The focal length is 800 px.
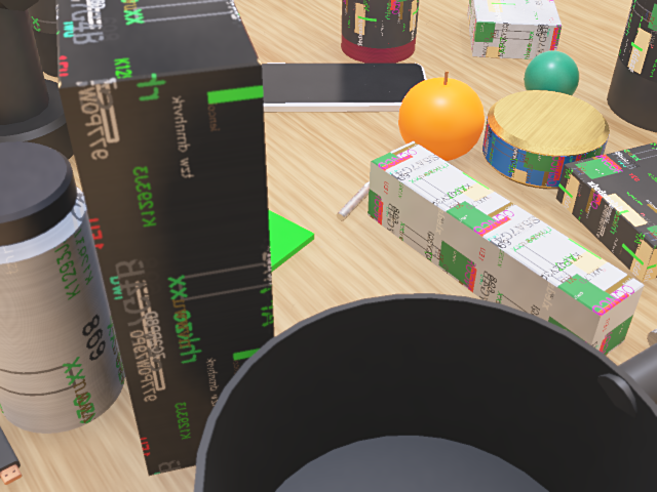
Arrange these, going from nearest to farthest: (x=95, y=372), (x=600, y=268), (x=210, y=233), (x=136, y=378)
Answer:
(x=210, y=233), (x=136, y=378), (x=95, y=372), (x=600, y=268)

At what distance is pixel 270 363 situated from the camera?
12.51 inches

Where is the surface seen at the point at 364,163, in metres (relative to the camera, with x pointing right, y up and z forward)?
(0.026, 0.060, 0.581)

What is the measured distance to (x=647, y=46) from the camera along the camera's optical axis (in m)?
0.588

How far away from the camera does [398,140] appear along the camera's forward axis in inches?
23.79

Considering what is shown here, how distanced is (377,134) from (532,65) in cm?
13.7

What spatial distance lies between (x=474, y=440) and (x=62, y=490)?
0.196 metres

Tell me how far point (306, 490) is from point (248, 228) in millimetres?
140

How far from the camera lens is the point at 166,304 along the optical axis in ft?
1.024

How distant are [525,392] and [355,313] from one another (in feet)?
0.277

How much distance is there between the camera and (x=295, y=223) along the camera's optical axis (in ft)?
1.699

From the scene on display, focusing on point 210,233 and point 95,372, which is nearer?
point 210,233

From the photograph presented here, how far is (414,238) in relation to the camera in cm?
50.1

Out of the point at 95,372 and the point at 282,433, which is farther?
the point at 95,372

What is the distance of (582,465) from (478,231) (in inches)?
5.96

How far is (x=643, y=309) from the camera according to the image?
46.8 centimetres

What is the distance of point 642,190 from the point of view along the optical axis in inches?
19.99

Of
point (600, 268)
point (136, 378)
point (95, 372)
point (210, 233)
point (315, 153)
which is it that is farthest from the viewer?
point (315, 153)

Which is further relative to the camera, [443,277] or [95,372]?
[443,277]

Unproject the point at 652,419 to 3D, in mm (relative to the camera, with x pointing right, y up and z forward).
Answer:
(118, -64, 292)

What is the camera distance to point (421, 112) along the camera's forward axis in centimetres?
54.9

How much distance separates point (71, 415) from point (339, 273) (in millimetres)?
179

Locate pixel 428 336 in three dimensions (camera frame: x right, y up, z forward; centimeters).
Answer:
(4.4, -4.0, 35.0)
